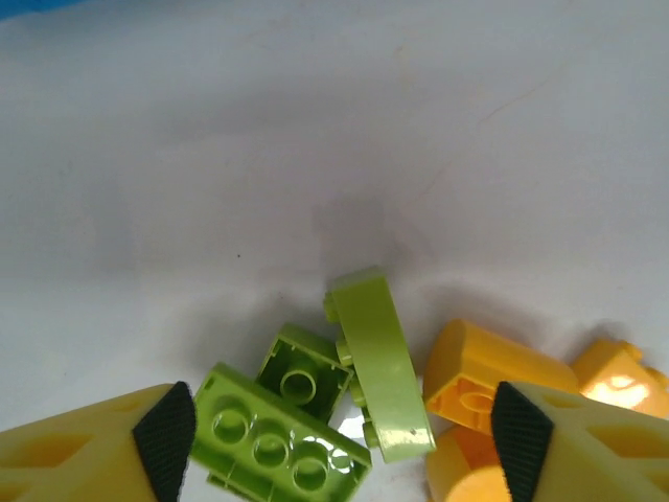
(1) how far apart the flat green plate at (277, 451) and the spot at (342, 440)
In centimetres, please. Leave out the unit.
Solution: 2.3
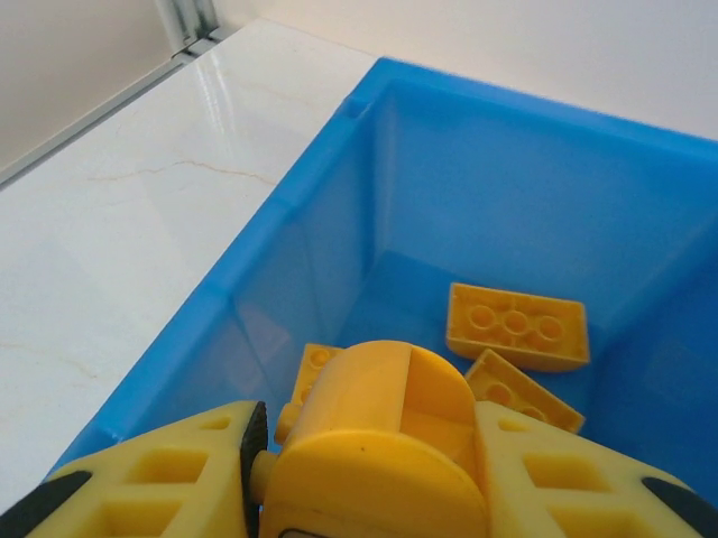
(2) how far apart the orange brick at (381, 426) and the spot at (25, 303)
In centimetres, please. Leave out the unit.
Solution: 26.1
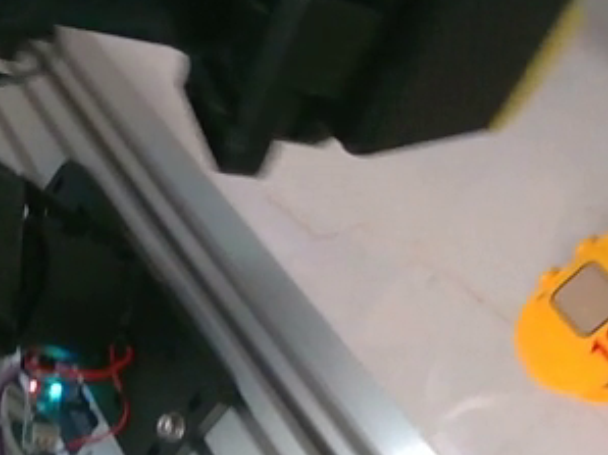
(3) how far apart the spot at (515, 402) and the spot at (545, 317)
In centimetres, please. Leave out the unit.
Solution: 4.6
